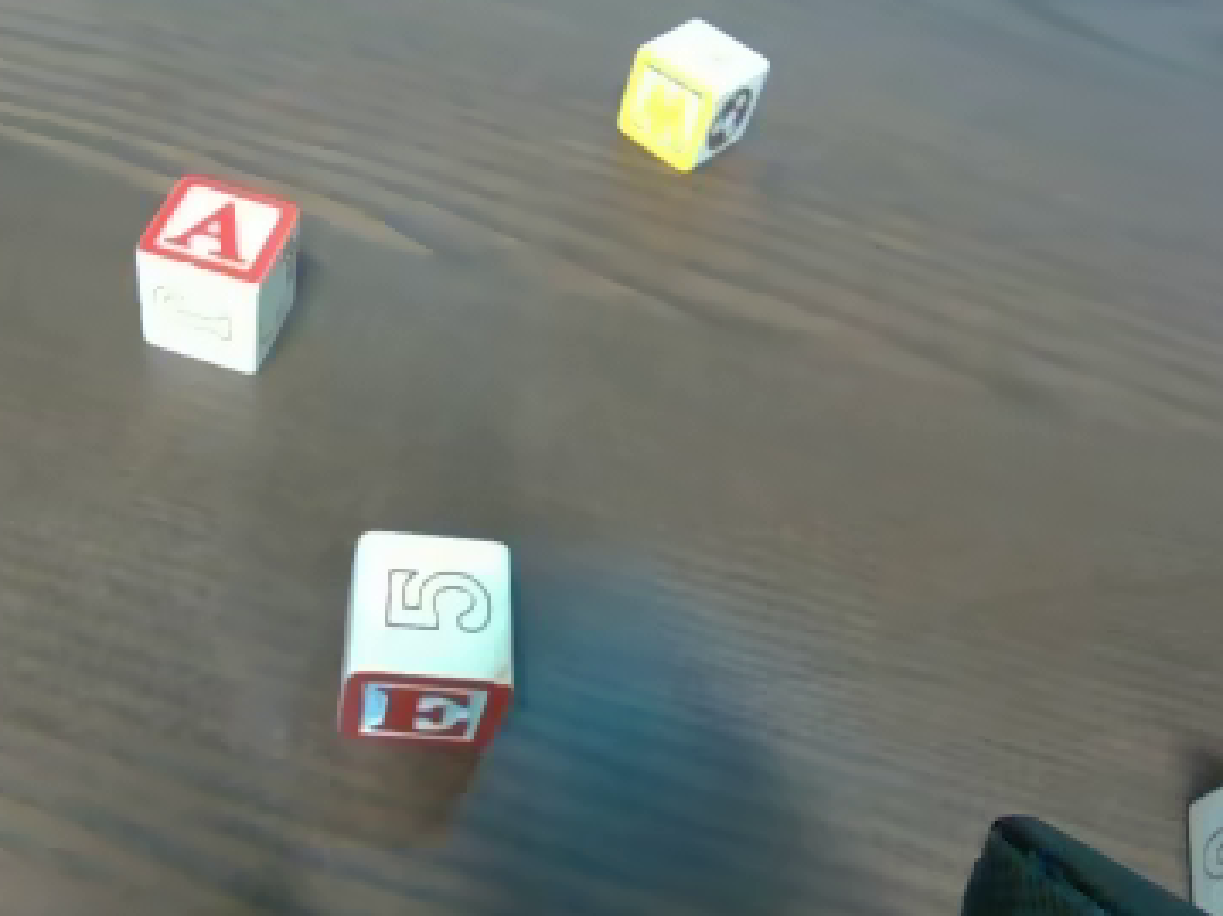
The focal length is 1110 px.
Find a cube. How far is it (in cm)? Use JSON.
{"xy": [693, 90], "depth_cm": 32.6}
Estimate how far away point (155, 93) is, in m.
0.33
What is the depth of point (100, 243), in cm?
29.0
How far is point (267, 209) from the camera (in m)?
0.26
